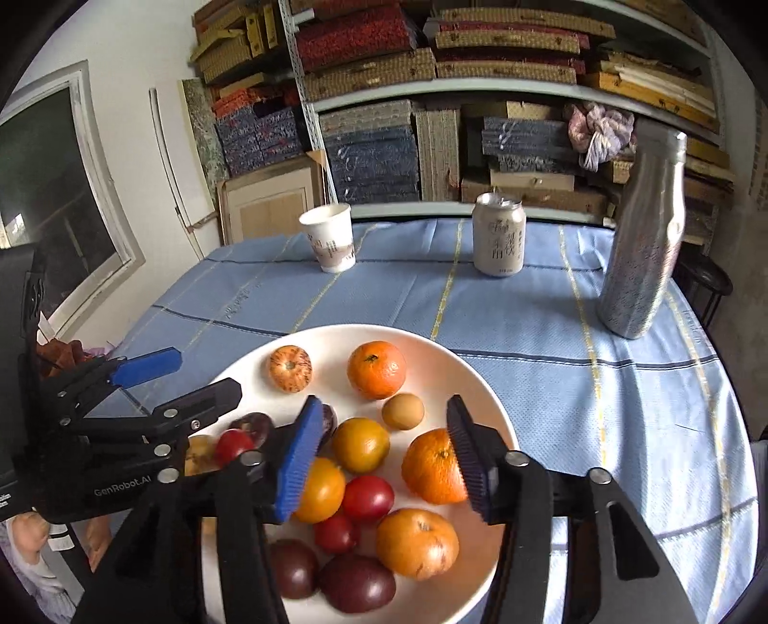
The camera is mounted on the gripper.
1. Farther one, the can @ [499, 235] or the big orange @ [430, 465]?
The can.
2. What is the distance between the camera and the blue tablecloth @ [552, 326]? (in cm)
Roughly 26.4 centimeters.
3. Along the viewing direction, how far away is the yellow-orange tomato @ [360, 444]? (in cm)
Roughly 16.7 centimeters.
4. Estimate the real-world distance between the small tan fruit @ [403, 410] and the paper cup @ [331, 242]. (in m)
Roughly 0.267 meters.
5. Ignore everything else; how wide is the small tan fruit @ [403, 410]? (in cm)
Roughly 3.0 centimeters.
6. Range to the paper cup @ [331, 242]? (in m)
Roughly 0.381 meters.
